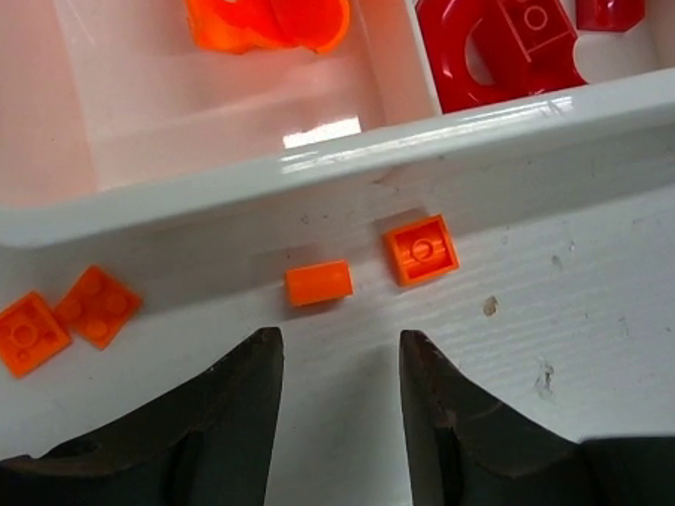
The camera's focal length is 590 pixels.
The white three-compartment tray at (73, 117) — left of the gripper or not? -> Yes.
The white three-compartment tray at (73, 117) — how far ahead of the fingertips along the approach axis? [mm] Digits only. -> 42
How much lateral travel brings the tool tip in line with the orange lego at (24, 333)? [mm] Digits only. Positive means left. -> 82
